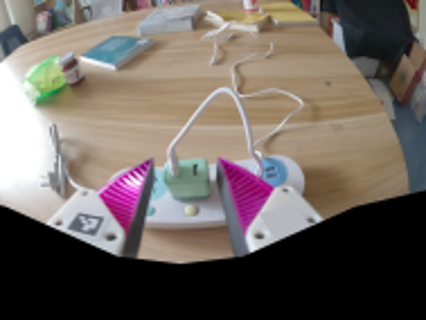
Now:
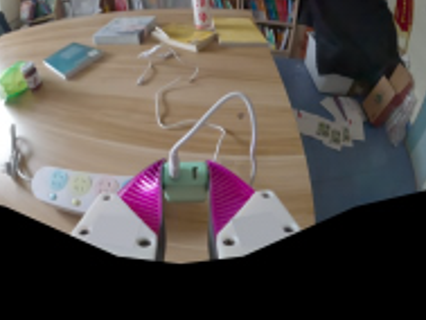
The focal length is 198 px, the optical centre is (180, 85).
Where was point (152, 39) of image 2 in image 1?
[205, 24]
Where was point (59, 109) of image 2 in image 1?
[117, 100]
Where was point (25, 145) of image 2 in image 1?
[74, 148]
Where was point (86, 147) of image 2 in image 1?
[171, 137]
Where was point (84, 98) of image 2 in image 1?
[148, 84]
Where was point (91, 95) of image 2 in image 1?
[156, 81]
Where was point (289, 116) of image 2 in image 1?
[362, 81]
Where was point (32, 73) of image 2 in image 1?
[72, 65]
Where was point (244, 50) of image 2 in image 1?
[300, 29]
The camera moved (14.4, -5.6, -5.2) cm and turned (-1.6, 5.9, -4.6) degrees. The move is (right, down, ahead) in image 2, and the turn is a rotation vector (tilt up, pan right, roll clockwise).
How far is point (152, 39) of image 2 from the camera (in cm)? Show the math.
In image 1: (205, 24)
Lens distortion: small
Corrected for the turn = (205, 24) rotated by (1.6, -5.9, 4.6) degrees = (190, 20)
Shift in x = 190 - 152 = 38 px
Pixels from centre = 190 - 180 = 10 px
Depth = (focal length * move right - pixels from centre * move ahead) / shift = (198 * 14.4 - 10 * (-5.2)) / 38 = (2851.2 - (-52)) / 38 = 2903.2 / 38 = 76.4 cm
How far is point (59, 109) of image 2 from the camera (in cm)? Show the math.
In image 1: (117, 100)
Lens distortion: too large to triangulate
Depth by eye ≈ 46.4 cm
